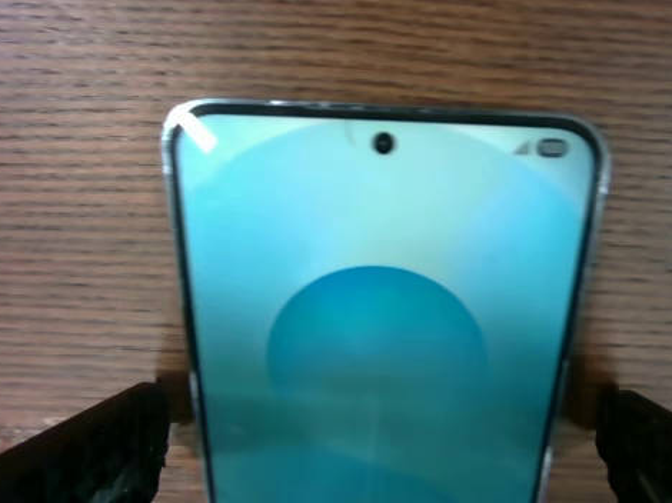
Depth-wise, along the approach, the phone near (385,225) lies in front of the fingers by 7 mm.
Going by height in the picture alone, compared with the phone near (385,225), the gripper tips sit lower.
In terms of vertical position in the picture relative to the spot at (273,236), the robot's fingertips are further down.
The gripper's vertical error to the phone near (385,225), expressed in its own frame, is 38 mm up.
